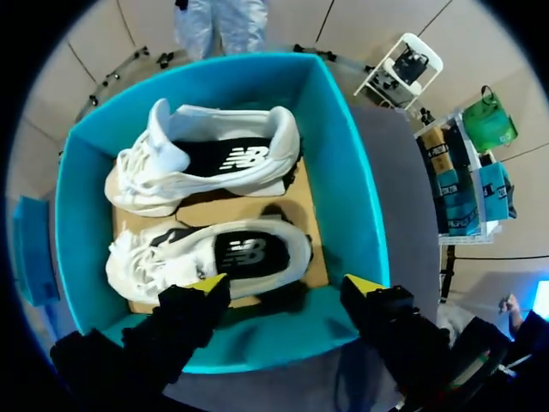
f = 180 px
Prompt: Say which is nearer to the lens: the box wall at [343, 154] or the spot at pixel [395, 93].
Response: The box wall at [343, 154].

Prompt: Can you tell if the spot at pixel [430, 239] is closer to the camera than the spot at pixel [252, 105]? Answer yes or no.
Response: No.

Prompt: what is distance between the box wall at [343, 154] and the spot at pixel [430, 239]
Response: Approximately 33.5 centimetres.

